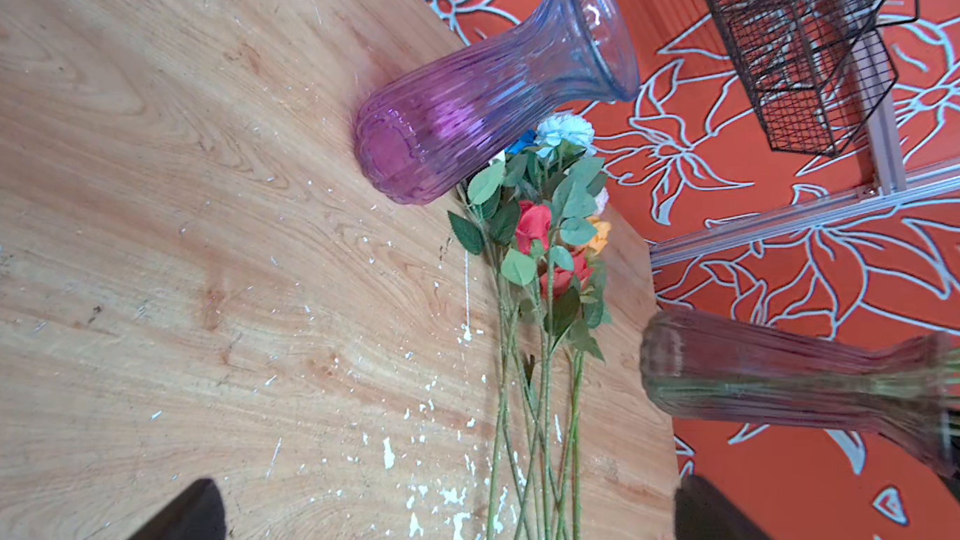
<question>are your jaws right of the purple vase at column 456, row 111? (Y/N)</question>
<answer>N.</answer>
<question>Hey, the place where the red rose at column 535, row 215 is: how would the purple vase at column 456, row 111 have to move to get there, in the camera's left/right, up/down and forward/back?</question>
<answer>9 centimetres to the right, 7 centimetres down and 15 centimetres forward.</answer>
